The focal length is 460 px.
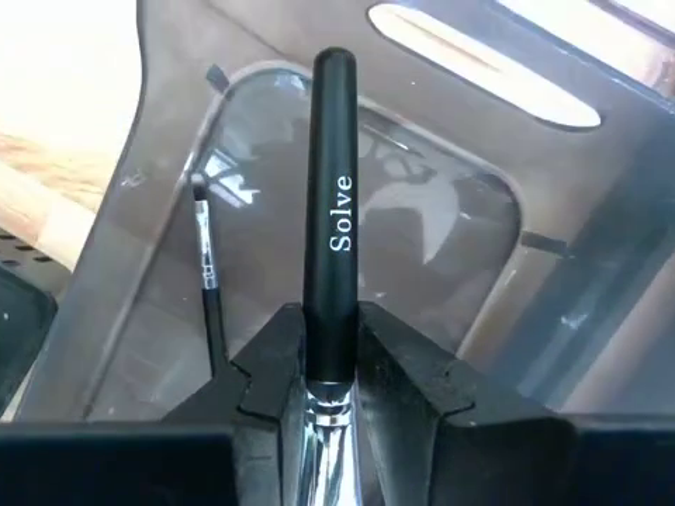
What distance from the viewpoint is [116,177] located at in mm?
152

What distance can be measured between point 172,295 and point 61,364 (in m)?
0.05

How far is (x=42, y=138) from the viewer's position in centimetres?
14.6

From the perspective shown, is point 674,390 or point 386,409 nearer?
point 386,409

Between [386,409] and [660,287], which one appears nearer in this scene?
[386,409]

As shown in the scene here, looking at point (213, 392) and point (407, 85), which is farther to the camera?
point (407, 85)

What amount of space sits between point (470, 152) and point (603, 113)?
0.04 m

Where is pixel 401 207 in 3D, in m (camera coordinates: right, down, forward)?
(0.022, -0.016, 0.166)

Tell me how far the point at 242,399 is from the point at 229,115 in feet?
0.38

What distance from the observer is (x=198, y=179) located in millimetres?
157

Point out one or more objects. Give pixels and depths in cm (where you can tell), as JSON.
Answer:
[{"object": "thin black brush", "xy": [331, 211], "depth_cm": 9.8}, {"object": "metal ferrule", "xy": [329, 457], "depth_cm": 9.5}, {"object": "clear bin", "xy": [578, 281]}]

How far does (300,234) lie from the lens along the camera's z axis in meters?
0.17

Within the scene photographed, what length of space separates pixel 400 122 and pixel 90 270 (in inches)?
4.78

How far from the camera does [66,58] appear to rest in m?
0.14

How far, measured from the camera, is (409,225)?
0.17m

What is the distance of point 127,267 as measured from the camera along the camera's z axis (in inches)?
6.33

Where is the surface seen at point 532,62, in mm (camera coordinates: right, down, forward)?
(63, -63, 156)

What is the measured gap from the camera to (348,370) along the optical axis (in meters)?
0.10
